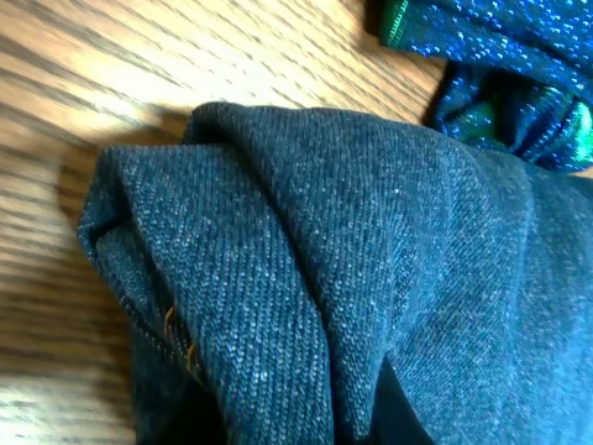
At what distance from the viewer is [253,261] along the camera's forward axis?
6.9cm

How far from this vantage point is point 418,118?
0.147m

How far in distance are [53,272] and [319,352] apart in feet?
0.228

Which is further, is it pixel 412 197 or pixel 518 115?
pixel 518 115

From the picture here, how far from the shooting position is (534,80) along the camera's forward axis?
0.448 feet

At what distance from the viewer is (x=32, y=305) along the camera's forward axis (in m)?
0.094

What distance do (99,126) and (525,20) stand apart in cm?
13.1

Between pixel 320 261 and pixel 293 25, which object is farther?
pixel 293 25

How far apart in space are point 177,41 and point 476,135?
0.107 metres

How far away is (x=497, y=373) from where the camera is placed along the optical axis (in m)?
0.118

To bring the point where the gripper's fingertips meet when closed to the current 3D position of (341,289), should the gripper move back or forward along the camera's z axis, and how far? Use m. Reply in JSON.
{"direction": "back", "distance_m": 0.028}

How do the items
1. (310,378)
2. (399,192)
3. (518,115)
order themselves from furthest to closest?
(518,115), (399,192), (310,378)

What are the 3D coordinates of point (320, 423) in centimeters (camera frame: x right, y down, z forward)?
(0.4, 3.0, 6.0)

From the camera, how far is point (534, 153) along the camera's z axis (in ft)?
0.490

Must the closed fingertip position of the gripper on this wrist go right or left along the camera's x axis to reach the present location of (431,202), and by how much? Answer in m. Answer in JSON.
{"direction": "right", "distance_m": 0.032}

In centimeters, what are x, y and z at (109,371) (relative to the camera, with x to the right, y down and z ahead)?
(-5.0, 4.0, 10.6)

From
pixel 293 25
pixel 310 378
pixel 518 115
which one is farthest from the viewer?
pixel 518 115

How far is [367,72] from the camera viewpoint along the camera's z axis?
13.2cm

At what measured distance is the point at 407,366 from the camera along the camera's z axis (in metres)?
0.100

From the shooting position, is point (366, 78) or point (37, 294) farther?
point (366, 78)

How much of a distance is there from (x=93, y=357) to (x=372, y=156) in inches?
3.40

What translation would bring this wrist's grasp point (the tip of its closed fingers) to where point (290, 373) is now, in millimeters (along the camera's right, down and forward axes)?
(0, -11, -33)

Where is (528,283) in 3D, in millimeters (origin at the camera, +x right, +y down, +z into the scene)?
(77, 20, 132)

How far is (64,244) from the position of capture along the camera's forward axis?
9.5cm

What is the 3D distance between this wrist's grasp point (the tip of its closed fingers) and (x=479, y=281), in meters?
0.057

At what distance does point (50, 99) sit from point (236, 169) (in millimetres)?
48

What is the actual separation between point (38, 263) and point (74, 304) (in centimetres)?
1.3
